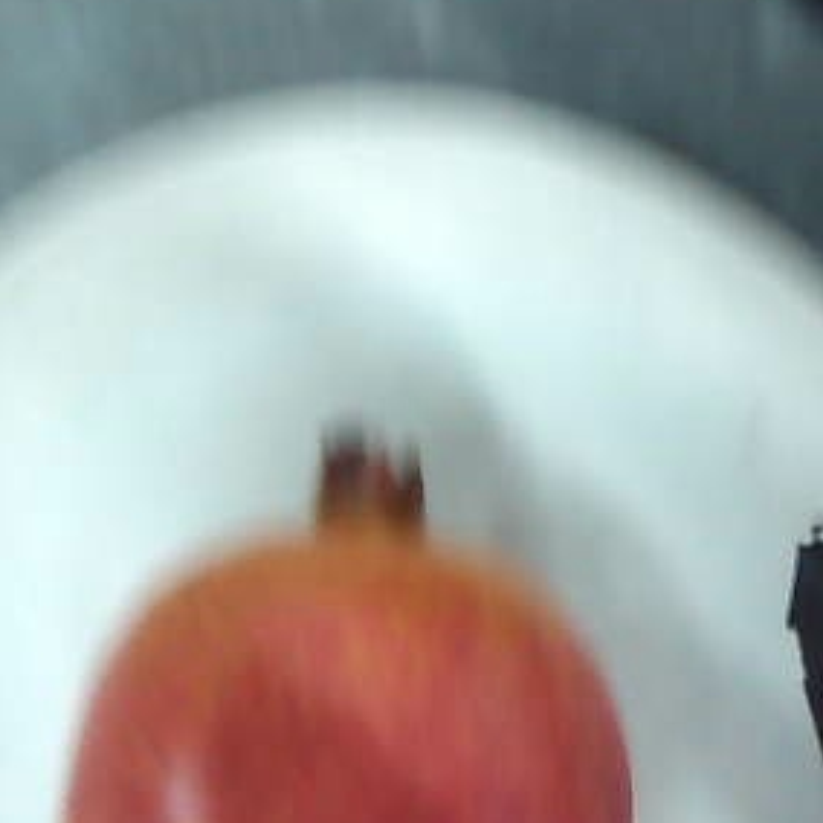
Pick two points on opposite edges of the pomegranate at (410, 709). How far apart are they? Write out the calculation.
Physical span ≈ 6.7 cm
Endpoints: (88, 709), (615, 709)
Span in the image = 615 − 88 = 527 px
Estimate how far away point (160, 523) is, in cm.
22.9
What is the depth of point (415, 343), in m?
0.233
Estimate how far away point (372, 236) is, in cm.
22.4
